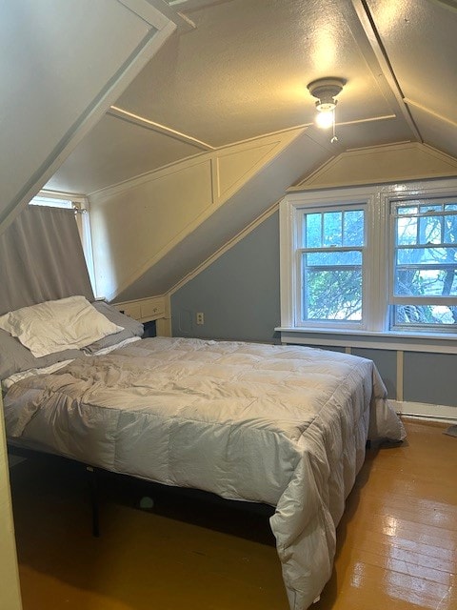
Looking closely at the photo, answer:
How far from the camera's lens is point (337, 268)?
11.8ft

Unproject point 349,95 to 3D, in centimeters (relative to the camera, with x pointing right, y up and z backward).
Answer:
(64, 111, -221)

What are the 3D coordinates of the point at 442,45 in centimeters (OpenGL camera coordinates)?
(68, 82, -132)

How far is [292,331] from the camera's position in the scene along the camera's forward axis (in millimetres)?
3693

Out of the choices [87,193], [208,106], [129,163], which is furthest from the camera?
[87,193]

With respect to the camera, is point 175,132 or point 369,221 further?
point 369,221

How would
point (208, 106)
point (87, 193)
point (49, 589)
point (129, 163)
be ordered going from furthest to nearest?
point (87, 193)
point (129, 163)
point (208, 106)
point (49, 589)

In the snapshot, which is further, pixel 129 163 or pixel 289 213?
pixel 289 213

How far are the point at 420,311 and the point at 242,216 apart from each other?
1.64 meters

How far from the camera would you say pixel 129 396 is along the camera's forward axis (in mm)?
2066

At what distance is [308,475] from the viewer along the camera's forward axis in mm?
1572

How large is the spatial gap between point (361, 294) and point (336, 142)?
4.06 feet

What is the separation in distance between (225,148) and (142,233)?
94 centimetres

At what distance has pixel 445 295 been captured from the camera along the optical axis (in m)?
3.24

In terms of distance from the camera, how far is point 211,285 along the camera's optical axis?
3.99 m

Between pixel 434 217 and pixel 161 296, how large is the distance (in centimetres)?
252

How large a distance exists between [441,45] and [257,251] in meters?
2.51

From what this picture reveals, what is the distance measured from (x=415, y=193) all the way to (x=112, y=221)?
2424mm

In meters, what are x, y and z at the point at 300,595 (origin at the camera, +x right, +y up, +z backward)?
(0.26, -1.04, -1.50)

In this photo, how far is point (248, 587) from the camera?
5.74ft

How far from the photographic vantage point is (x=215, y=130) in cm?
258

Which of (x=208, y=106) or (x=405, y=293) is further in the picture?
(x=405, y=293)

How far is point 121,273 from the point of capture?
3.51 metres
